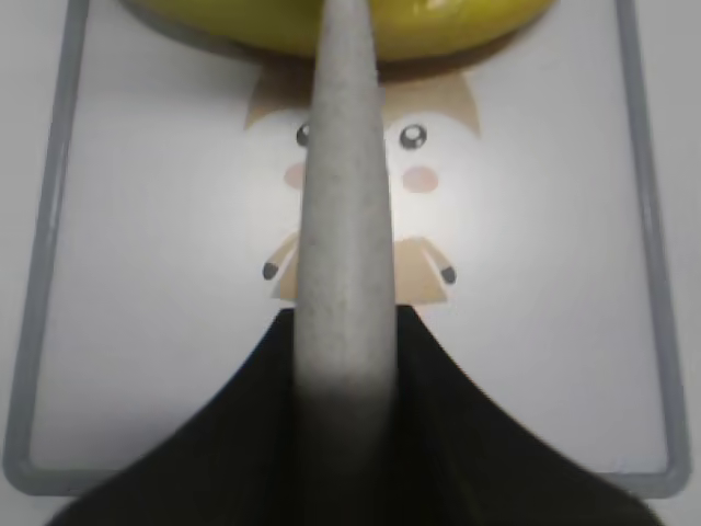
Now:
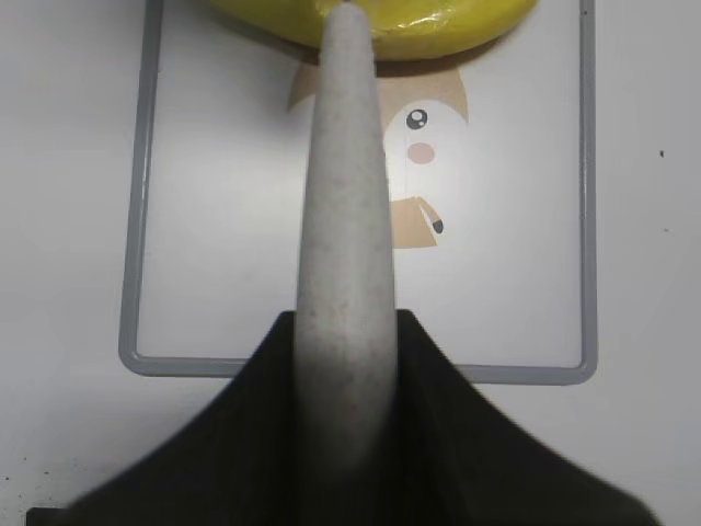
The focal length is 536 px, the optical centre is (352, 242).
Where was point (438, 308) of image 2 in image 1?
hidden
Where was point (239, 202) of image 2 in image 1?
[179, 251]
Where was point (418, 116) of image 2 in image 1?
[415, 134]
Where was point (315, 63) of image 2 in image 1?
[280, 71]
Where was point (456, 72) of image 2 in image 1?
[460, 78]
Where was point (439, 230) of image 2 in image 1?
[451, 280]
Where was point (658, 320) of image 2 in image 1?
out of view
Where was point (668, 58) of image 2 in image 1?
out of view
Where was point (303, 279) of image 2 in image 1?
moved
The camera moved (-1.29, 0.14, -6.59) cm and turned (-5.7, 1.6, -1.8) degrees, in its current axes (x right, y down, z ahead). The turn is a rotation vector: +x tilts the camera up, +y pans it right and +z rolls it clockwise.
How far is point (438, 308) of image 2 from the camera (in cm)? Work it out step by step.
Same point in image 1: hidden, so can't triangulate
Depth ≈ 25.6 cm
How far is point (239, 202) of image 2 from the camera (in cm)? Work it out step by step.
Same point in image 1: (179, 251)
Lens distortion: small
Without the rotation = (179, 251) rotated by (5.7, -1.6, 1.8) degrees = (162, 192)
Shift in x = 162 - 239 = -77 px
Pixels from centre = 162 - 352 = -190 px
Depth = (focal length * move right - pixels from centre * move ahead) / shift = (536 * (-1.29) - (-190) * (-6.59)) / (-77) = (-691.44 - 1252.1) / (-77) = -1943.54 / (-77) = 25.2 cm
